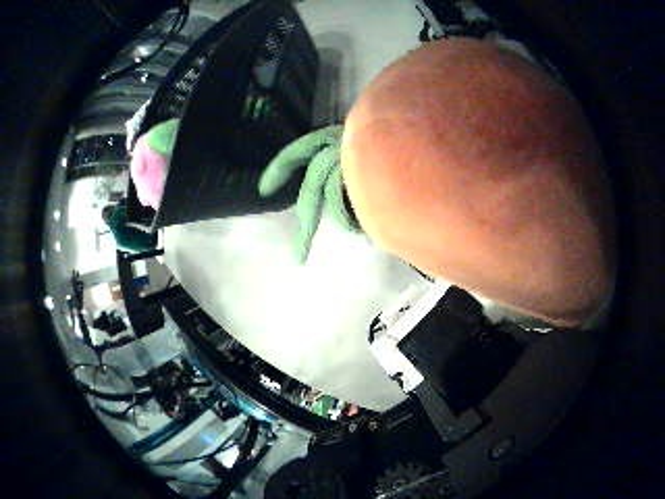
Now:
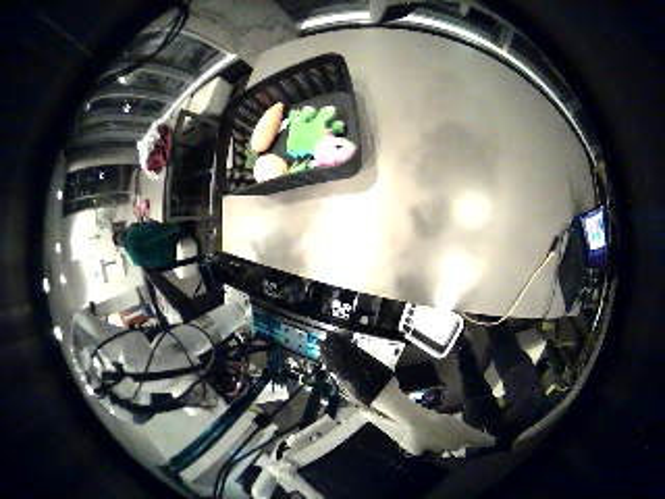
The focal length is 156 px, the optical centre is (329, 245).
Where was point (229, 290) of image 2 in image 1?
[166, 315]
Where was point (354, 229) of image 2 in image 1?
[282, 307]
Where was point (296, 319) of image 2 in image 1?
[222, 374]
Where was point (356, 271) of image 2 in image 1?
[286, 357]
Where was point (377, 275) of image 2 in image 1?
[315, 372]
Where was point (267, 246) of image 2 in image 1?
[192, 281]
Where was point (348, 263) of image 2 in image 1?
[275, 344]
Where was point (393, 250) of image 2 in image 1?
[343, 355]
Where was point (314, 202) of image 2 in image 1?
[231, 244]
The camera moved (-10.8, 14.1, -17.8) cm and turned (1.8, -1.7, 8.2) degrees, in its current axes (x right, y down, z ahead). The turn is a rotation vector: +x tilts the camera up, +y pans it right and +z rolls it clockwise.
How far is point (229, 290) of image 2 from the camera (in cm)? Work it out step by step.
Same point in image 1: (166, 315)
Lens distortion: too large to triangulate
Depth by eye ≈ 49.1 cm
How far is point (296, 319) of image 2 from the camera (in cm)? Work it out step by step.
Same point in image 1: (222, 374)
Lens distortion: too large to triangulate
Depth by eye ≈ 43.1 cm
